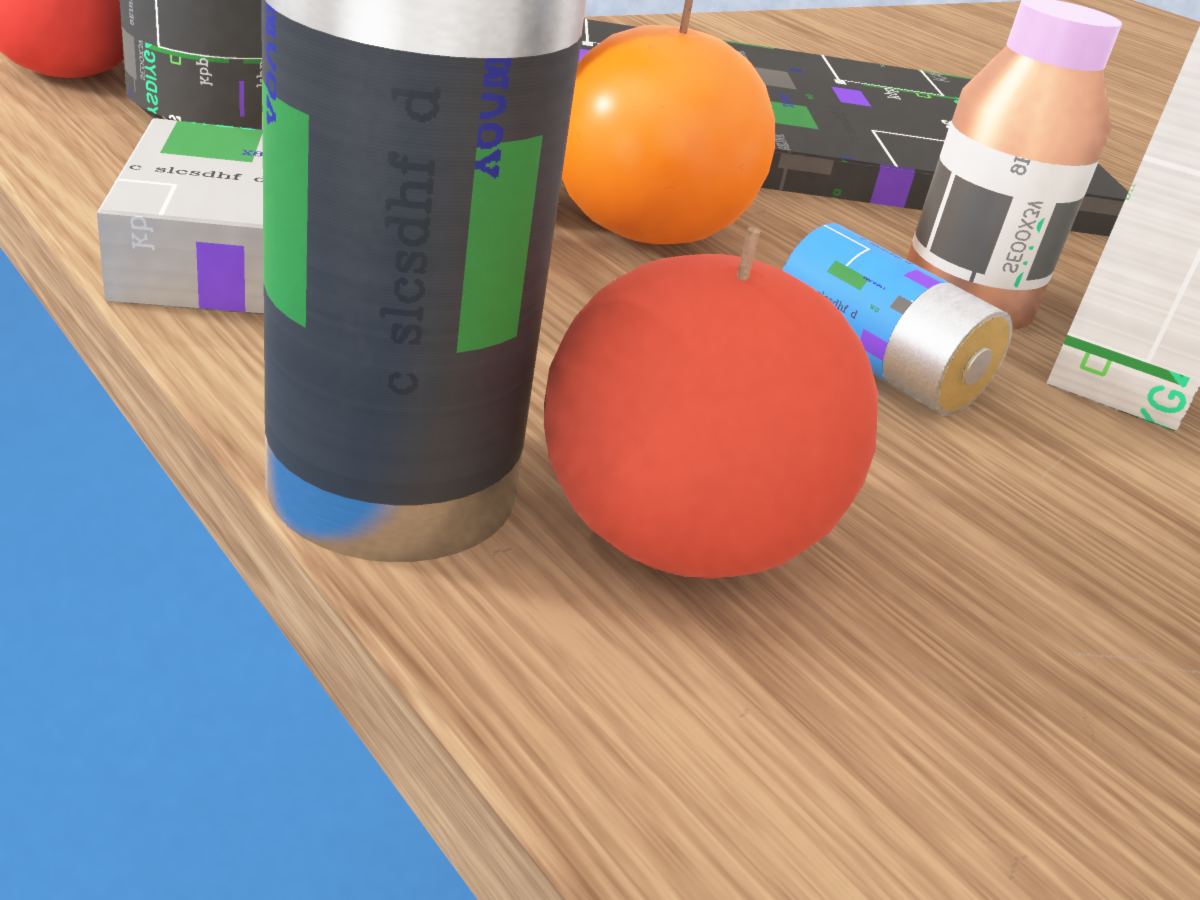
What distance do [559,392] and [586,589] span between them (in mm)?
43

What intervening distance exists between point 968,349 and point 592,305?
0.129 metres

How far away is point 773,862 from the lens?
0.193 metres

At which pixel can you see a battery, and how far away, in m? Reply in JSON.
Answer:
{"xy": [906, 318], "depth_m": 0.319}

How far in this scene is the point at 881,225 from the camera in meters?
0.447

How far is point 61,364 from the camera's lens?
165.4cm

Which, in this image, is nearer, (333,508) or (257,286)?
(333,508)

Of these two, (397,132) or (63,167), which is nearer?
(397,132)

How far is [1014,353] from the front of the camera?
1.217ft

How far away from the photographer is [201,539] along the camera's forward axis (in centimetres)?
139.3

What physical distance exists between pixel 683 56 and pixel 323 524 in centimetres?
19.9

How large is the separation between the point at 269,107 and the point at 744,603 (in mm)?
136

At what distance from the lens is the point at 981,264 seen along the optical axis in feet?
1.218

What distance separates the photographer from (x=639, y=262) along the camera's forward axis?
0.384 m

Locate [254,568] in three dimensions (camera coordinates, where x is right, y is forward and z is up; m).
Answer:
(-0.078, 0.263, -0.027)

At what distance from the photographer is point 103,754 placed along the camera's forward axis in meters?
1.117

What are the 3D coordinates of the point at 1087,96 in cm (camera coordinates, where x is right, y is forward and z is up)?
(14.6, 34.7, 10.6)
